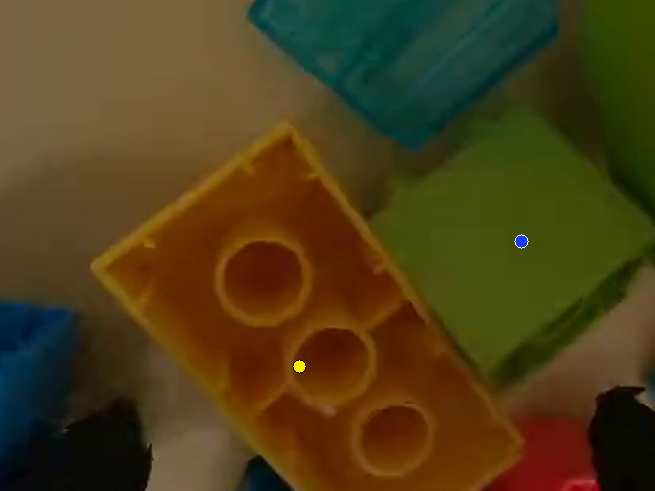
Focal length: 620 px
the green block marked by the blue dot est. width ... 3.3 cm
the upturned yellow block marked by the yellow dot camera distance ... 9.2 cm
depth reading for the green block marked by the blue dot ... 9.2 cm
